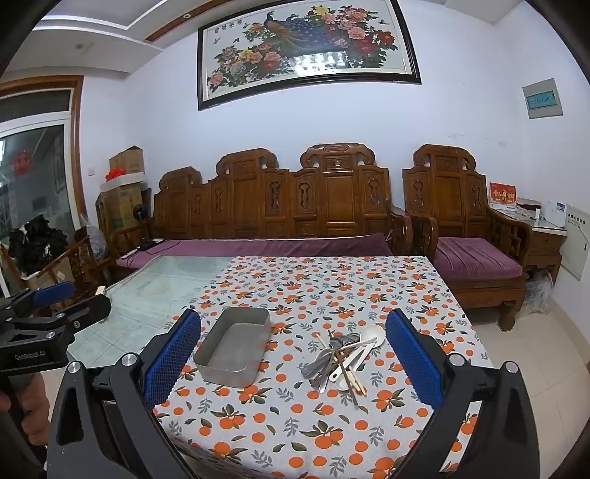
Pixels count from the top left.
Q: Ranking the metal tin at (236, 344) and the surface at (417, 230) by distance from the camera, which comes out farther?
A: surface at (417, 230)
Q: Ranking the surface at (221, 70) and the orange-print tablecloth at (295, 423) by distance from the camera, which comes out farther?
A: surface at (221, 70)
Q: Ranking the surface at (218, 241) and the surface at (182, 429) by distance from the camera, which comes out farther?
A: surface at (218, 241)
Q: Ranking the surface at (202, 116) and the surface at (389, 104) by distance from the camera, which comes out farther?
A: surface at (202, 116)
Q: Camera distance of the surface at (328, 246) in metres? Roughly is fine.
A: 1.4
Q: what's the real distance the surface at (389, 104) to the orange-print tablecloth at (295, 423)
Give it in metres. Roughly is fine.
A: 1.8
